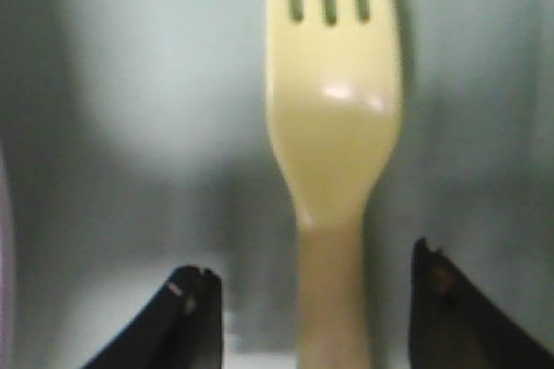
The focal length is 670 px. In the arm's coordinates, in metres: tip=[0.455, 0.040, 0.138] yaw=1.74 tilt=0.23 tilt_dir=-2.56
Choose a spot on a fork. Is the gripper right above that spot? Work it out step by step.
Fork: at (333, 96)
Where the gripper would land: (322, 283)
Error right in the picture: about 0.003 m
Error up in the picture: about 0.036 m
Picture right, in the arm's axes = (cos(yaw), sin(yaw)) = (cos(1.74), sin(1.74)) = (-0.168, 0.986)
Picture up, in the arm's axes = (-sin(yaw), cos(yaw)) = (-0.986, -0.168)
Move = error right * picture right + error up * picture up = 0.003 * (-0.168, 0.986) + 0.036 * (-0.986, -0.168) = (-0.036, -0.003) m
New position = tip + move = (0.455, 0.040) + (-0.036, -0.003) = (0.419, 0.037) m
Length of the move = sqrt((-0.036)^2 + (-0.003)^2) = 0.036 m
Lined up (within 0.02 m)? 0.036 >= 0.02, so no
